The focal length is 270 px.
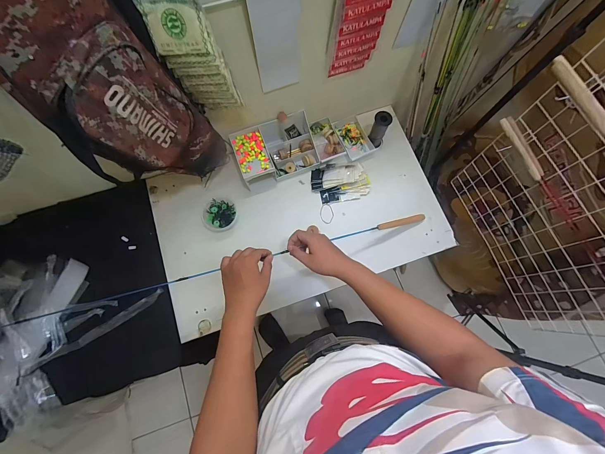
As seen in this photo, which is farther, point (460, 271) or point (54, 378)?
point (460, 271)

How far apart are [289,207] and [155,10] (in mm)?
517

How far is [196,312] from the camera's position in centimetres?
73.7

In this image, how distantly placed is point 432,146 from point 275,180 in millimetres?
535

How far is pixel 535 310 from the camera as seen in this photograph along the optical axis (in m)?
0.89

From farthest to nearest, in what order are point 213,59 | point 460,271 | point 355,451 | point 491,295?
point 460,271 > point 491,295 > point 213,59 > point 355,451

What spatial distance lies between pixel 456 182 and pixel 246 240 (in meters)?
0.84

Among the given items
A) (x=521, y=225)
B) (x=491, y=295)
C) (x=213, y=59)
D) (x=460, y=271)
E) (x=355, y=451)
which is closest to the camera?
(x=355, y=451)

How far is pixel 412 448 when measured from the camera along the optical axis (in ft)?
0.71

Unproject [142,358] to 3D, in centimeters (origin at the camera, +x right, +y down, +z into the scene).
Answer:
(-44.6, 36.8, 76.0)

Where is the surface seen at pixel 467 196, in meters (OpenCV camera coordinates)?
(0.620, -0.116, 1.022)

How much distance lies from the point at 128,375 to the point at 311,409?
2.198 ft

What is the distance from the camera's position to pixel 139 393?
1.28 meters

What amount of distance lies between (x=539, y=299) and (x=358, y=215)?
2.137 feet

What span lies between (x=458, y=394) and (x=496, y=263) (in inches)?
36.96

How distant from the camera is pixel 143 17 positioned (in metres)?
0.42

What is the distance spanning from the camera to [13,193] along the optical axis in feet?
2.34

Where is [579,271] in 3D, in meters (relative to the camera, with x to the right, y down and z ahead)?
(0.728, 0.116, 0.716)

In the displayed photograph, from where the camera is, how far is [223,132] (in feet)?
2.45

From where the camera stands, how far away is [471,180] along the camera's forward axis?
975 mm

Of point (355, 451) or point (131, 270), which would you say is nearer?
point (355, 451)

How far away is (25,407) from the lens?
651 millimetres

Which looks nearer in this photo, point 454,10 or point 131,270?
point 454,10
